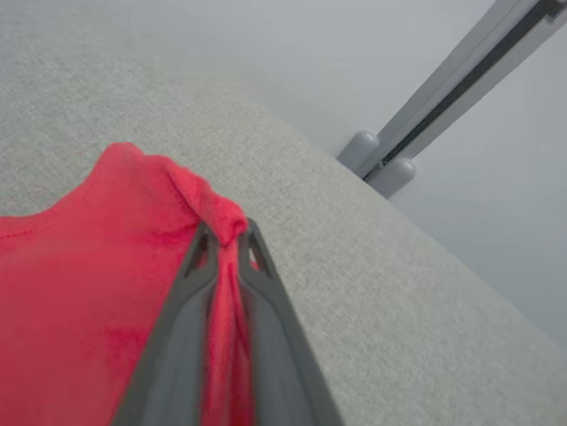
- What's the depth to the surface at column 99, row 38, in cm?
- 25.0 cm.
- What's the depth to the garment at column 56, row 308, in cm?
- 13.1 cm.
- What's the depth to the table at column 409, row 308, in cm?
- 22.9 cm.
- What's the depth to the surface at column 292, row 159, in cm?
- 26.8 cm.
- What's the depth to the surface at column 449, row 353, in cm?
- 22.3 cm.
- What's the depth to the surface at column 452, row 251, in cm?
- 57.9 cm.
